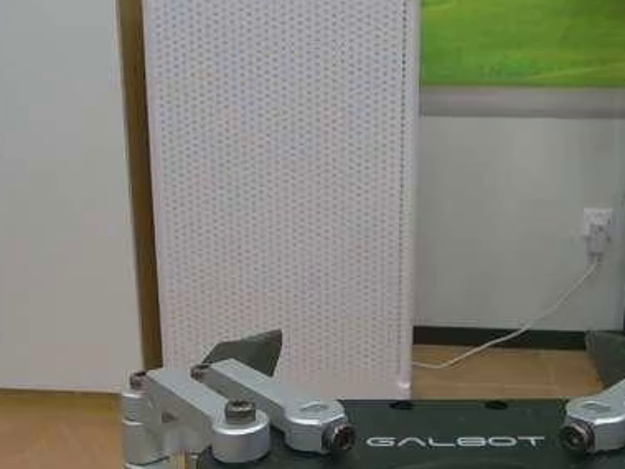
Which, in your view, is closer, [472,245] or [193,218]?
[193,218]

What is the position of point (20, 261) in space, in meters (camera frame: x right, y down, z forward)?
(-0.649, 0.058, 1.560)

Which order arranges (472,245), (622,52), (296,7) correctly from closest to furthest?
(296,7)
(622,52)
(472,245)

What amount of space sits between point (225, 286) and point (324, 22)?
0.600 m

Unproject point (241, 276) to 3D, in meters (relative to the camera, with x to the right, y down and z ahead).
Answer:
(-0.148, 0.089, 1.442)

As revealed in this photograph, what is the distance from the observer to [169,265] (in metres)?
1.465

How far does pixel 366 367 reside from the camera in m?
1.440

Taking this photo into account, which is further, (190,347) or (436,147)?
(436,147)

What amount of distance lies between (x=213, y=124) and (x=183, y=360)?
53.7 centimetres

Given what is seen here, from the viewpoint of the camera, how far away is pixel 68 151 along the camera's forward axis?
146.6 centimetres

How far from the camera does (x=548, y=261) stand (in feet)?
5.993

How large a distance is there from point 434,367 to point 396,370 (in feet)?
1.396

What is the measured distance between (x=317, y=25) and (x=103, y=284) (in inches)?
29.69

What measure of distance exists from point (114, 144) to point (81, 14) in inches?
10.78

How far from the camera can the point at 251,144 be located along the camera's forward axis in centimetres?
135.8

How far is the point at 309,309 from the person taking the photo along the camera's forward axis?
1.432 m

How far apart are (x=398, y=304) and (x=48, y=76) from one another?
2.892ft

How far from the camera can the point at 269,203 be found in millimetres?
1386

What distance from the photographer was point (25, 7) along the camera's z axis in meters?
1.399

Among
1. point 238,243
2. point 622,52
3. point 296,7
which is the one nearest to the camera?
point 296,7

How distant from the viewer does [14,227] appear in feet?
5.052

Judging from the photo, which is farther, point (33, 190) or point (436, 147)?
point (436, 147)

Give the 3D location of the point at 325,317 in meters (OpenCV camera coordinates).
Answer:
(0.032, 0.179, 1.429)
